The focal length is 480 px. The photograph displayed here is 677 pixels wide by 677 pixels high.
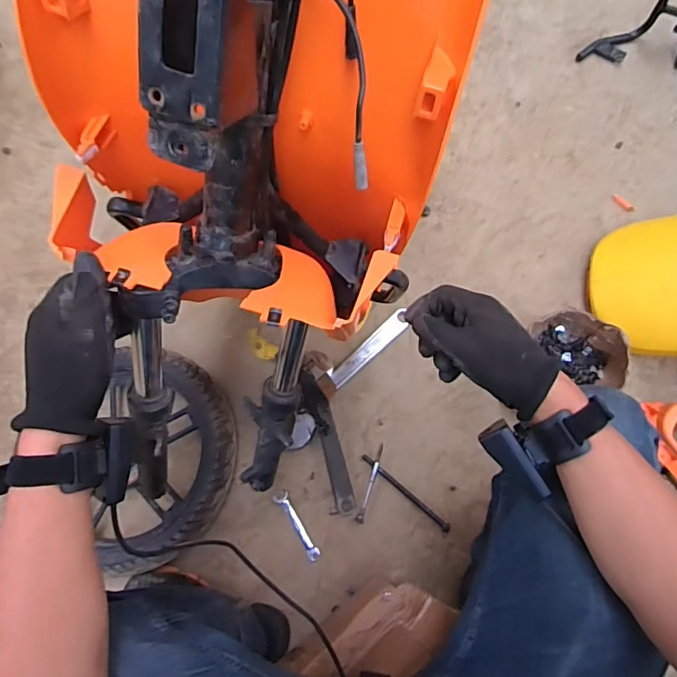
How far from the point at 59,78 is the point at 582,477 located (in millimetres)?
506

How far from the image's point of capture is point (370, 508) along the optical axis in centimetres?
83.7

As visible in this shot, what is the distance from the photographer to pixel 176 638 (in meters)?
0.423

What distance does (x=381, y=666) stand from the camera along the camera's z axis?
569mm

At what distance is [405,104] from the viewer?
358 mm

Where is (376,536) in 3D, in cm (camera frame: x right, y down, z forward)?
(6.5, 34.1, 82.5)

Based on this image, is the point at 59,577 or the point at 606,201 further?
the point at 606,201

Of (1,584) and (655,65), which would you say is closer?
(1,584)

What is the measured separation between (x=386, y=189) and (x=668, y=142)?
3.124 ft

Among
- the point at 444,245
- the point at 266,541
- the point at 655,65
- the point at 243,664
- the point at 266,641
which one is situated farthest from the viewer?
the point at 655,65

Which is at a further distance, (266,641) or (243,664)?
(266,641)

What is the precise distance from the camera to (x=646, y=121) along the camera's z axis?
106.2 centimetres

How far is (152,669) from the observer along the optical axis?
1.272 ft

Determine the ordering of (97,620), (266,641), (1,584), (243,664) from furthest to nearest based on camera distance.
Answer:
(266,641) > (243,664) > (97,620) > (1,584)

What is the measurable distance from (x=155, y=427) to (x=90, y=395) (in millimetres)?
158

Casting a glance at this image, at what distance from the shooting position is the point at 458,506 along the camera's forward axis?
2.757ft

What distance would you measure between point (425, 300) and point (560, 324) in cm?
57.7

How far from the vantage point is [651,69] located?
3.629 ft

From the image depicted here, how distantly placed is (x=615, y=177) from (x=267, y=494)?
3.194 feet

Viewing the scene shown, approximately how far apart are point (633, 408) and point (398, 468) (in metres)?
0.479

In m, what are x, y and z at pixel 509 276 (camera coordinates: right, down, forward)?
(0.344, -0.124, 0.963)

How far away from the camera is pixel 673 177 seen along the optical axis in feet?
3.313

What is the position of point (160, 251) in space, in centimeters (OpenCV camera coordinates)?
(-15.4, -7.5, 41.4)
